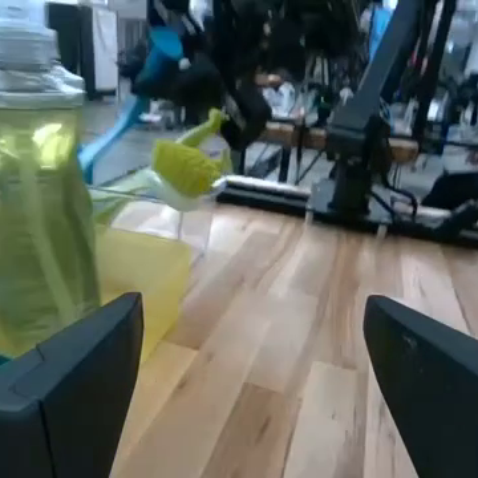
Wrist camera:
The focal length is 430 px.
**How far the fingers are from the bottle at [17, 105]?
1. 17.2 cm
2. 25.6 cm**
1. 17.2 cm

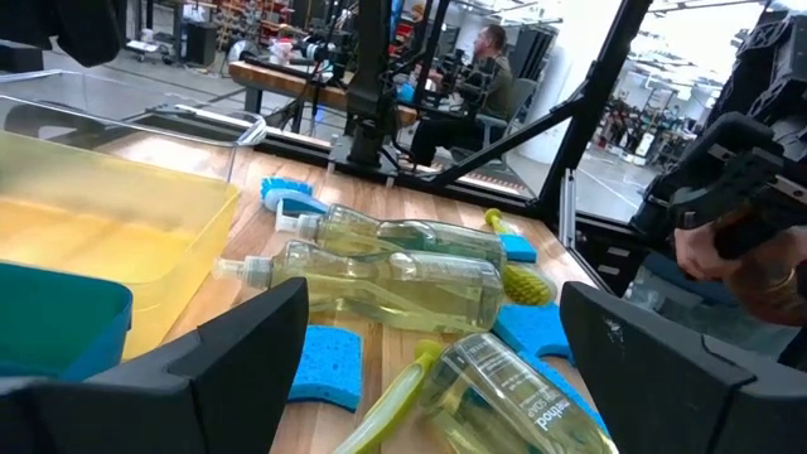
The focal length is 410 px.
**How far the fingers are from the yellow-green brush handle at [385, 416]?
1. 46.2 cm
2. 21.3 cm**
2. 21.3 cm

